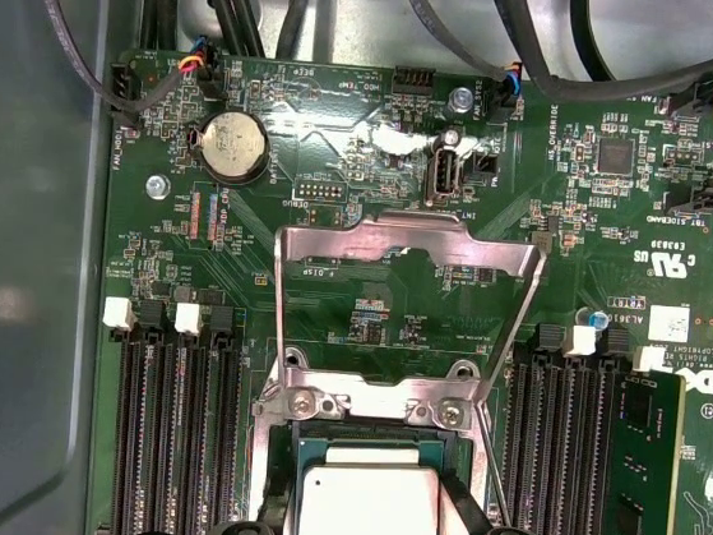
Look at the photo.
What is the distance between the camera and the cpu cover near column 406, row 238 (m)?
0.111 m
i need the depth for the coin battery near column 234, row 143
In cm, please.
15.5 cm
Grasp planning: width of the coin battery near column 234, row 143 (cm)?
2.2 cm
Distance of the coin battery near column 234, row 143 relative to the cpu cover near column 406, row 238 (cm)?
7.4 cm
